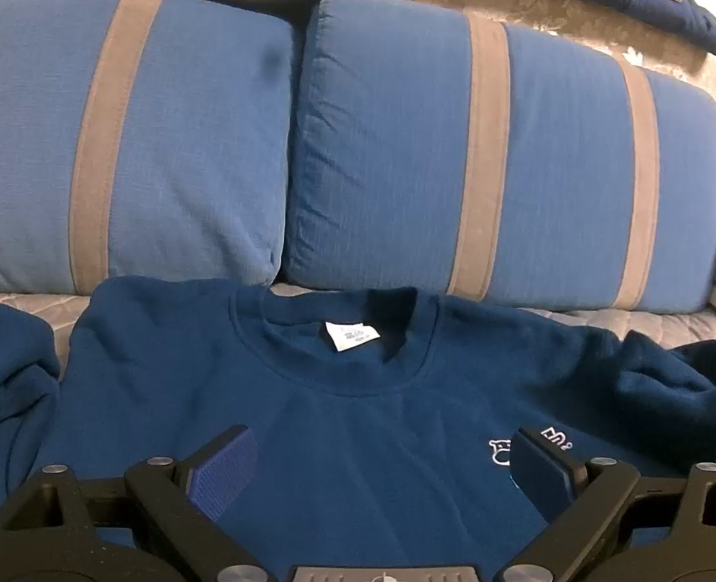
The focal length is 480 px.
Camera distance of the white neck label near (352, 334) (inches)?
About 15.8 in from the camera.
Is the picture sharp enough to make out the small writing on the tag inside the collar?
No, too blurry to read
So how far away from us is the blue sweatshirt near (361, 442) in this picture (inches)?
About 11.6 in.
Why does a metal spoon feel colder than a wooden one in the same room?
Metal conducts heat away from your hand faster than wood does, so it feels colder.
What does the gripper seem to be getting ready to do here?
It looks like it is about to handle or fold the sweatshirt laid out in front of it.
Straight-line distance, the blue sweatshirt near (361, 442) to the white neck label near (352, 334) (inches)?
Estimated: 4.9 in.
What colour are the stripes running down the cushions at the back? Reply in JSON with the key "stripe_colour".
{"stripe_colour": "beige"}
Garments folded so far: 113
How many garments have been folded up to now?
So far, 113 garments have been folded.
